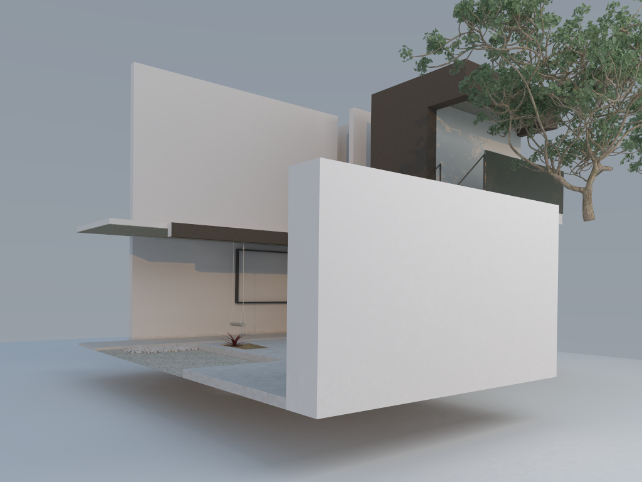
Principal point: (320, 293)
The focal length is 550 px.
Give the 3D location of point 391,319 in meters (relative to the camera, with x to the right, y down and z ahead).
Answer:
(0.71, 0.26, 5.59)

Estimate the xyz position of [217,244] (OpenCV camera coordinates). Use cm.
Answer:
(-240, -113, 1281)

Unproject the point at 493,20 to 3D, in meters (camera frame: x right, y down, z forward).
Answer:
(2.36, -3.74, 7.60)

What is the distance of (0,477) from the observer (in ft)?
17.2

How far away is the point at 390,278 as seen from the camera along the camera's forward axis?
5571 mm

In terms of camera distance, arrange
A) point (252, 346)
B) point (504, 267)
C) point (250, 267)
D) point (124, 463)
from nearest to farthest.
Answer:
1. point (124, 463)
2. point (504, 267)
3. point (252, 346)
4. point (250, 267)

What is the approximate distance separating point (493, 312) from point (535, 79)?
4.05 m

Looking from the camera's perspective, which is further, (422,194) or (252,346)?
(252,346)

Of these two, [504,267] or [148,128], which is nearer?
[504,267]

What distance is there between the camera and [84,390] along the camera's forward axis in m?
9.62

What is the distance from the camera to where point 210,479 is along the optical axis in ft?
17.2

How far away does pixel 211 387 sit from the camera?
10.1 meters

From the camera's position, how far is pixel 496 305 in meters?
6.72

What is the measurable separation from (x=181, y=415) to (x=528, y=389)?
6.28m

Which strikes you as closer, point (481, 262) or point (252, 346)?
point (481, 262)

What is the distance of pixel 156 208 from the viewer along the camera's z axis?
11884mm

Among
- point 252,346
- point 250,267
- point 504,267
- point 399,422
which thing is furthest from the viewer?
point 250,267

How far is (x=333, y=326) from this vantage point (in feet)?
16.8

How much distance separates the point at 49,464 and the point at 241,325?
19.2 feet

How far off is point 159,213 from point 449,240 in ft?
25.2

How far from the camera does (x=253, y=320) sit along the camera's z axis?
13.4 m

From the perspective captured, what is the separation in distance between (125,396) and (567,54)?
8.82 m

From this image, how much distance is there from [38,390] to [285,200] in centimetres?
717
